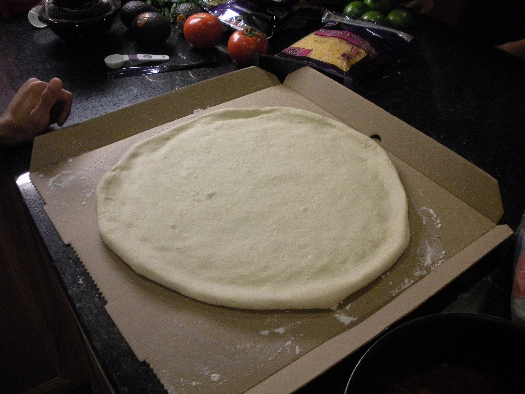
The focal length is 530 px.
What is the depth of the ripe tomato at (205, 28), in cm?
94.3
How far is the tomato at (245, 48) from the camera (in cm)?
89.6
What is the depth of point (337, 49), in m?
0.911
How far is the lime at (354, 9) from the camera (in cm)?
102.0
